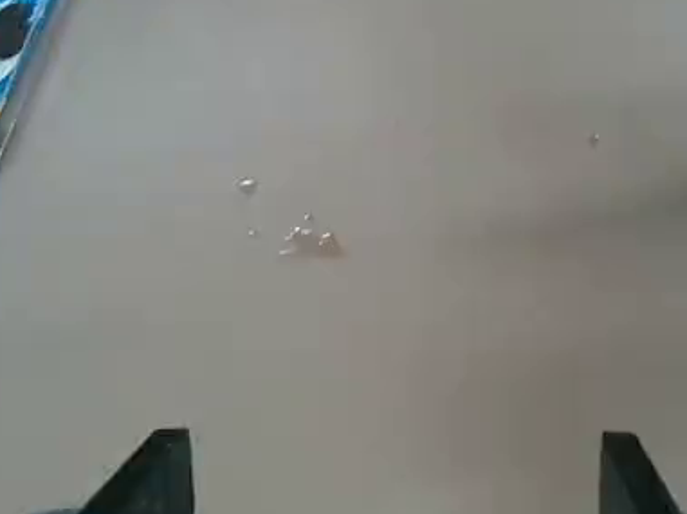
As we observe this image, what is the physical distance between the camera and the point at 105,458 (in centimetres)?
68.7

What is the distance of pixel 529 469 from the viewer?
2.113 ft

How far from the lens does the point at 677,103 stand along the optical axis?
21.84 inches

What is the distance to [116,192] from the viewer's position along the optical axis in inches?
24.67

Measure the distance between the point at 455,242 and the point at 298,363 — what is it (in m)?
0.18

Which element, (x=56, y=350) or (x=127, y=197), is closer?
(x=127, y=197)

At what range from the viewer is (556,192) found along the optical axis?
58.3cm

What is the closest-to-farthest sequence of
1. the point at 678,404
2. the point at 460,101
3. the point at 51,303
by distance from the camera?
the point at 460,101, the point at 678,404, the point at 51,303

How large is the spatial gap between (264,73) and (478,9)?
18.6cm

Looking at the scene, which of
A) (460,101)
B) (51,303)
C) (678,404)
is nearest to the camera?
(460,101)

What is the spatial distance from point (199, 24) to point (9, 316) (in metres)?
0.31

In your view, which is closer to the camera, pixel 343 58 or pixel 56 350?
pixel 343 58

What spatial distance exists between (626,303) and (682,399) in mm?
107

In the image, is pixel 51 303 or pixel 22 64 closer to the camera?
pixel 22 64

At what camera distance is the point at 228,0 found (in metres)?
0.58

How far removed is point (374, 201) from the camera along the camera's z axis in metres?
0.60

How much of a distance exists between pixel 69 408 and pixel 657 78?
1.957 feet

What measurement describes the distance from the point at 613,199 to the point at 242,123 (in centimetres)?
32.4

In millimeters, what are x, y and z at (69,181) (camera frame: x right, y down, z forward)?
(-231, -66, 629)

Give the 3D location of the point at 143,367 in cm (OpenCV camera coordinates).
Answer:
(-17.6, 9.7, 66.1)

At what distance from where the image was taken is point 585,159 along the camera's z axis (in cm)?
57.4

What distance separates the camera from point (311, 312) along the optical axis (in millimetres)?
632

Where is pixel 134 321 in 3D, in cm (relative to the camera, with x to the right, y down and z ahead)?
(-18.2, 5.6, 65.2)
